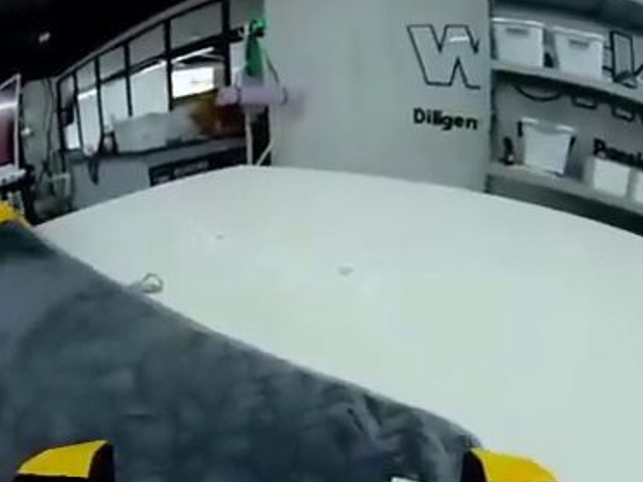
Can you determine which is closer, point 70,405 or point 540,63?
point 70,405

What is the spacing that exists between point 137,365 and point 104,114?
6.216 m

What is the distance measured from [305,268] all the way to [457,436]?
0.266 meters

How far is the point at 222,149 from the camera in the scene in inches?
103.10

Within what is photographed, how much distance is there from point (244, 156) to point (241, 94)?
62.7 cm

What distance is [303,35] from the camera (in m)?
2.532

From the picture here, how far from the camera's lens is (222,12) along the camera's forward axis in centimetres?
348.0

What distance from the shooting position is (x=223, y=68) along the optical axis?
3.718 meters

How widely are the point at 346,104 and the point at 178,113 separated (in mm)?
1260

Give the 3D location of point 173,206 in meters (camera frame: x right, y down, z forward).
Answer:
(-0.304, -0.078, 0.719)

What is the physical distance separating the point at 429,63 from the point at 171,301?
2.524 meters

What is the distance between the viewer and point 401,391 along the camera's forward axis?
22.7 cm

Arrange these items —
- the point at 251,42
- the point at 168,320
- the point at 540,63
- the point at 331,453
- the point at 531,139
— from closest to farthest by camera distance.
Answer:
the point at 331,453 < the point at 168,320 < the point at 540,63 < the point at 531,139 < the point at 251,42

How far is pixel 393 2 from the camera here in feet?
7.287

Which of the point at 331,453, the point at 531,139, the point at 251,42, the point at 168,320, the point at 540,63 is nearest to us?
the point at 331,453

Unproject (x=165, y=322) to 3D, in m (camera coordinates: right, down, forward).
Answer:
(-0.135, 0.069, 0.291)

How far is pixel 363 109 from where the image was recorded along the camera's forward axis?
8.546 feet

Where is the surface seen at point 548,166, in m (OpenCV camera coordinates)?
(1.270, -0.448, 1.737)

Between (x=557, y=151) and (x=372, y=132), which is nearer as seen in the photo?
(x=557, y=151)

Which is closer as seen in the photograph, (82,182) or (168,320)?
(168,320)

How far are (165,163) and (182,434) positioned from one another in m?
2.357

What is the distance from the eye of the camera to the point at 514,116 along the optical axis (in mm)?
2101

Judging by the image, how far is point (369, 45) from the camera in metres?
2.415
